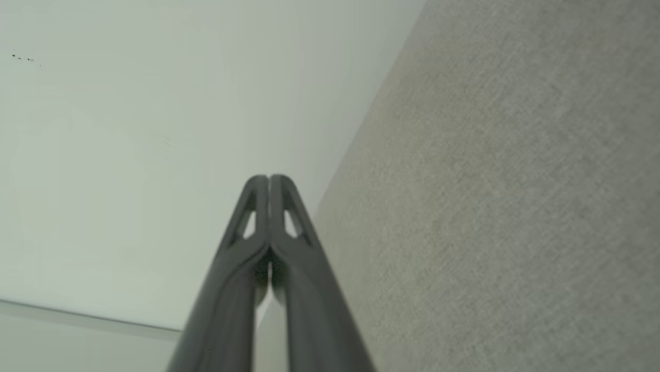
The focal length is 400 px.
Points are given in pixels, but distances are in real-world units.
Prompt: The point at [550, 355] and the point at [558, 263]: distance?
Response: roughly 3.9cm

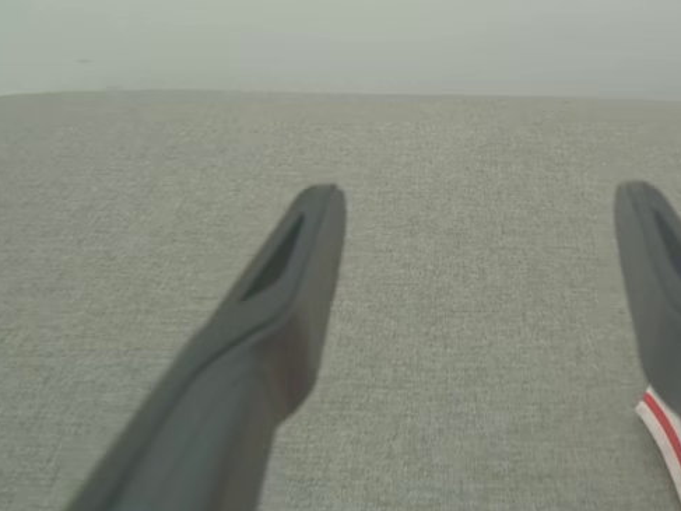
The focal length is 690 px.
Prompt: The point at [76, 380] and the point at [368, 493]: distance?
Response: roughly 12.3cm

